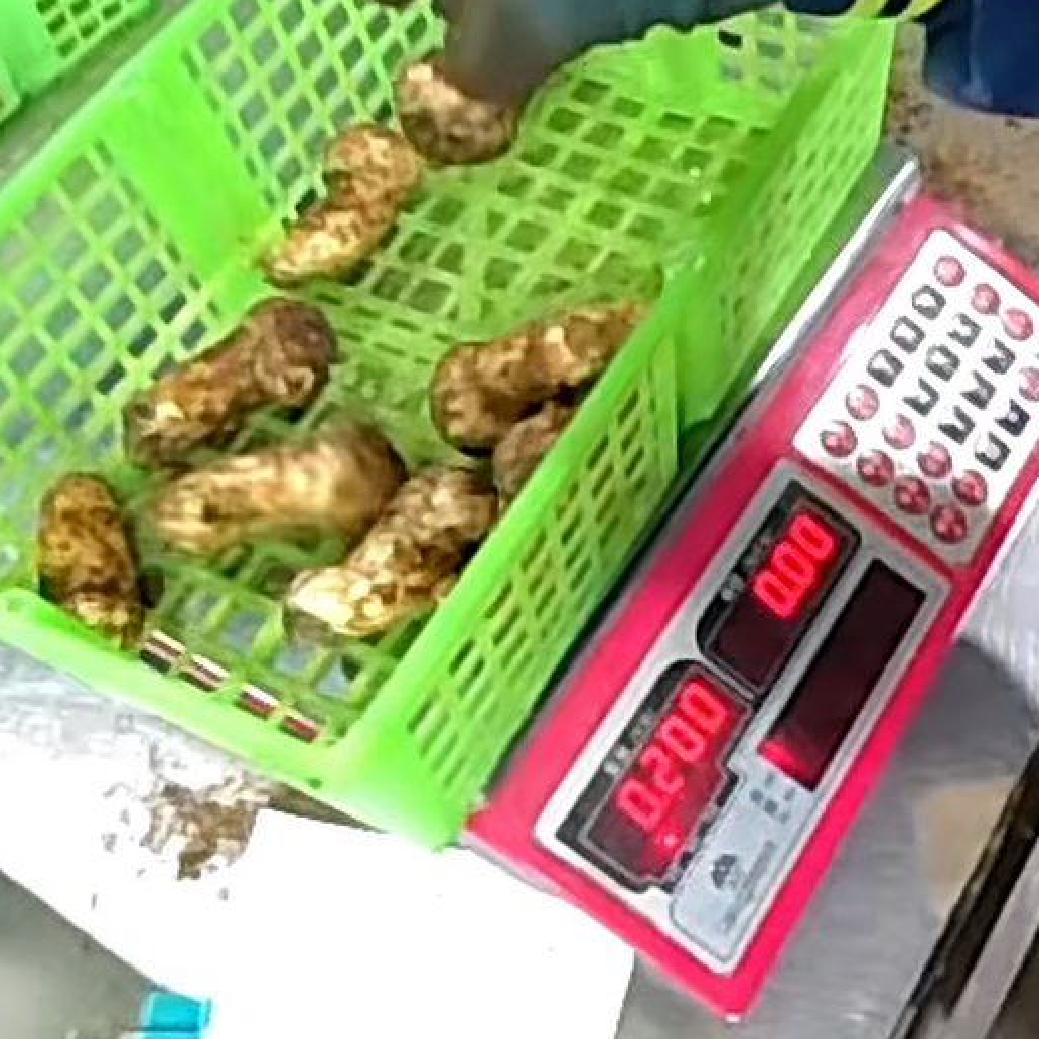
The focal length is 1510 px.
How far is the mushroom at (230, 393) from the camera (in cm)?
51.6
